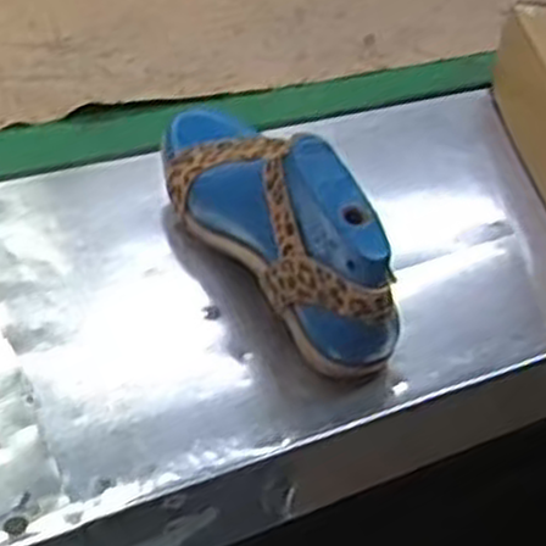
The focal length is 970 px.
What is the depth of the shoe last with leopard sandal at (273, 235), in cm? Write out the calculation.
Opposite edges: (179, 113), (395, 350)
Physical span ≈ 19.2 cm
Apparent span = √((395 - 179)² + (350 - 113)²) = 321 px
Depth = focal length × physical span / apparent span = 970 × 19.2 / 321 = 58.0 cm
